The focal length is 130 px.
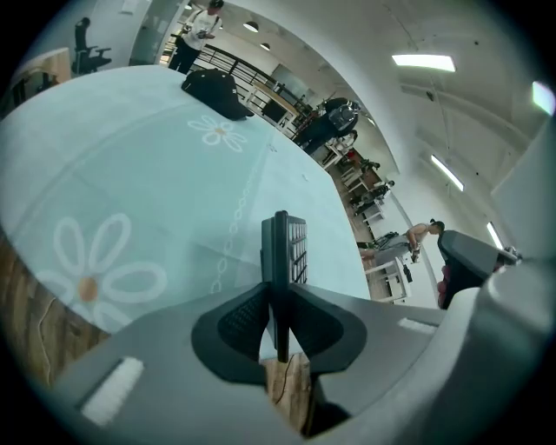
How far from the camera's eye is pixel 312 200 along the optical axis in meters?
0.411

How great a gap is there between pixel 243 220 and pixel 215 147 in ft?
0.586

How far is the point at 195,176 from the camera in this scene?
0.591ft

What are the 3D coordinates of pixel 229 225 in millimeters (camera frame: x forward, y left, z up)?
(181, 69, -8)

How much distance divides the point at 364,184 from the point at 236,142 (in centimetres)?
597.8

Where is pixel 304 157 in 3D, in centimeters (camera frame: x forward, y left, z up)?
(62.2, -13.6, 31.7)

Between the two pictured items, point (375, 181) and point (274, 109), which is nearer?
point (274, 109)

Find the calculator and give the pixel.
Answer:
[287,252]

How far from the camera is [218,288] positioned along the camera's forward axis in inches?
5.09

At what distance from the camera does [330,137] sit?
6.740ft

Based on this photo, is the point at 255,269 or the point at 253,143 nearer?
the point at 255,269

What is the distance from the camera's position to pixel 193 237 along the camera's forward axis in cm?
13.9

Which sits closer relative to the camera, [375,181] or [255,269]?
[255,269]

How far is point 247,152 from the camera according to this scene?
0.308 m

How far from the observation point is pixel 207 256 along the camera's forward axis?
140 millimetres

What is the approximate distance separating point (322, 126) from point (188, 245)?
2.566 meters

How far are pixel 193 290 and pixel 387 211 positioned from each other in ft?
18.766

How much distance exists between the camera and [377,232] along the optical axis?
163.54 inches
